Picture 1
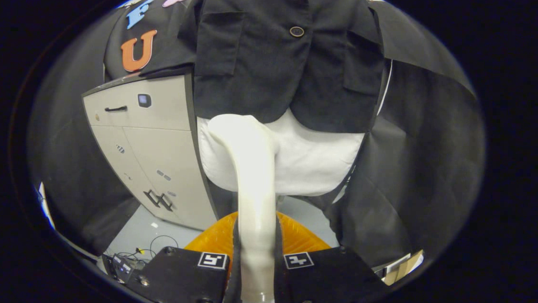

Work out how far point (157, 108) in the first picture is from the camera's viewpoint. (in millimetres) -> 270
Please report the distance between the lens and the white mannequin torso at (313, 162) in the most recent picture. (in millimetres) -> 345
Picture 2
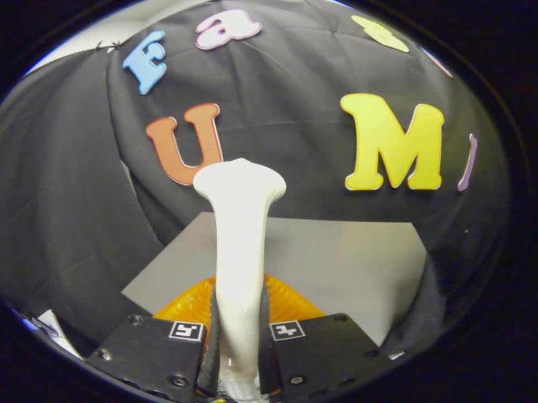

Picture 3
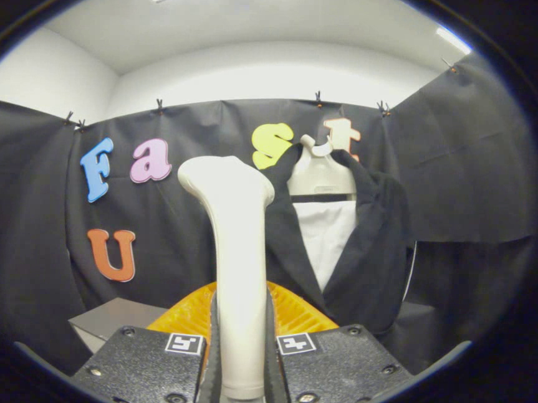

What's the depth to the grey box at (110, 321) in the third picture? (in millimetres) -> 358
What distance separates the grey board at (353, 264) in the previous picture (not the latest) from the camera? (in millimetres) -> 228
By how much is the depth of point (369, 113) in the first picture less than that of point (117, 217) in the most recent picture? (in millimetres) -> 407
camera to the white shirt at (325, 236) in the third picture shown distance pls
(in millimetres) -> 307
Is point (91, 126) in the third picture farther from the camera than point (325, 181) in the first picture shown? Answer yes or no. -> Yes.
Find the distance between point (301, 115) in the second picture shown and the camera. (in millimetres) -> 407
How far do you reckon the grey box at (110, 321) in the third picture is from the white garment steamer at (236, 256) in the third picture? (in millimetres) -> 656
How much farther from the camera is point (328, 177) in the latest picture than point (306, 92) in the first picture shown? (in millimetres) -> 81
